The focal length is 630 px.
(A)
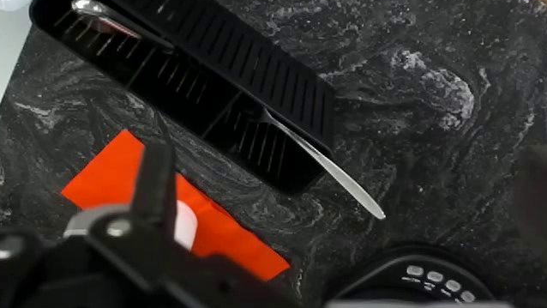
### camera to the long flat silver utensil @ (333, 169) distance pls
49.3 centimetres

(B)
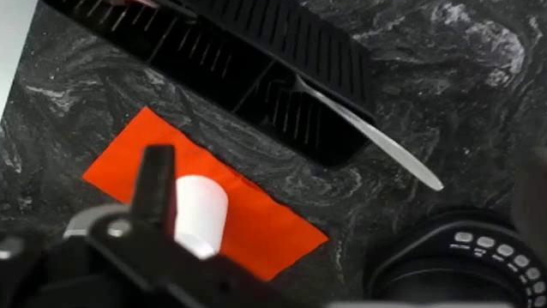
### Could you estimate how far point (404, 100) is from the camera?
56.7 centimetres

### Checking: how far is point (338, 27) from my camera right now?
53.4 centimetres

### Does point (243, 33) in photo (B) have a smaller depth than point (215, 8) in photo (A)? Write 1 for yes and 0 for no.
1

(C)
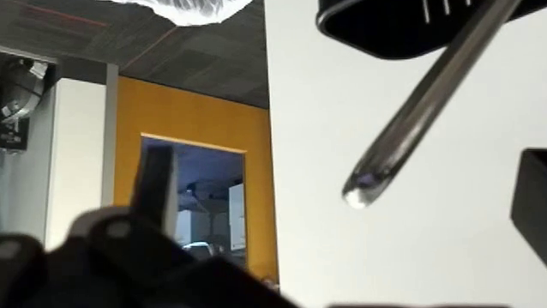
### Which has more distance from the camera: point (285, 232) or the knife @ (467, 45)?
point (285, 232)

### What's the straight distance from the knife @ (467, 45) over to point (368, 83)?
74.4 centimetres

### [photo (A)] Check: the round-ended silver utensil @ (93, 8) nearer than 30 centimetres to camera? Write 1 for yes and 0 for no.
0

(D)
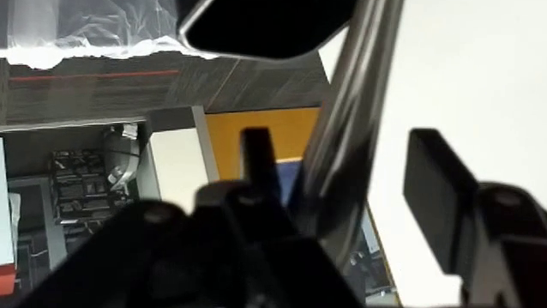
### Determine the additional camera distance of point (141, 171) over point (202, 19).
257.1 centimetres

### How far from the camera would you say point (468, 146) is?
80.7 centimetres

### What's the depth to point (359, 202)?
15.6 centimetres

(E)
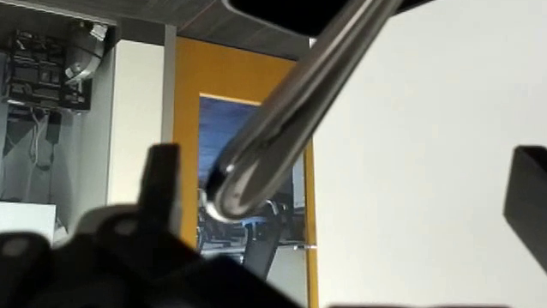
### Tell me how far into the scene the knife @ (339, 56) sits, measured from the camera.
16.1 centimetres

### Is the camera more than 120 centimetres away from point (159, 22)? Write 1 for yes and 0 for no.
1

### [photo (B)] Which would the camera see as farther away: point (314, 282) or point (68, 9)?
point (314, 282)

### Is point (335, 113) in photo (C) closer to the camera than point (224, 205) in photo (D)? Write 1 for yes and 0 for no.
0

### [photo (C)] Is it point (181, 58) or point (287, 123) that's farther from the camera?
point (181, 58)

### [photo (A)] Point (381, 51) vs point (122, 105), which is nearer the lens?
point (381, 51)

